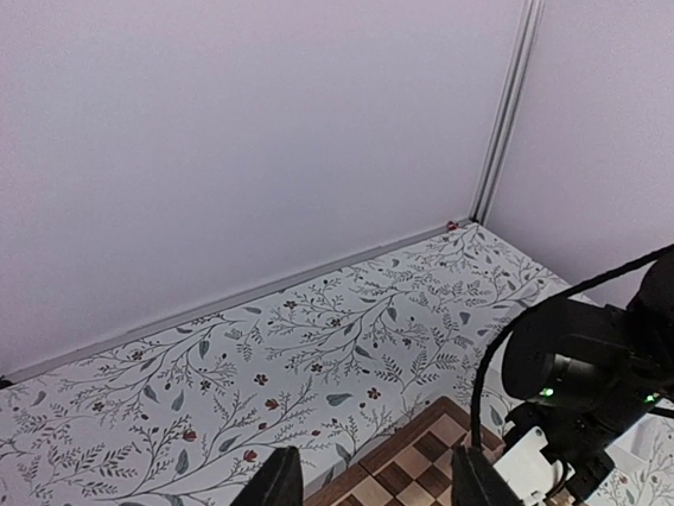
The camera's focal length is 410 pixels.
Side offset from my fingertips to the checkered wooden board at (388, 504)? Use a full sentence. The side offset from the fingertips to the checkered wooden board at (388, 504) works out to 1.1 cm right.
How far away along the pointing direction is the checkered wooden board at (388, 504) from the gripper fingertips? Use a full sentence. The forward offset of the checkered wooden board at (388, 504) from the gripper's fingertips along the gripper's pointing direction is 14.8 cm.
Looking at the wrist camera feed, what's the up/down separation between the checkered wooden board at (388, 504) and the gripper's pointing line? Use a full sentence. In the end effector frame, the vertical misalignment between the approach axis and the checkered wooden board at (388, 504) is 27.6 cm down.
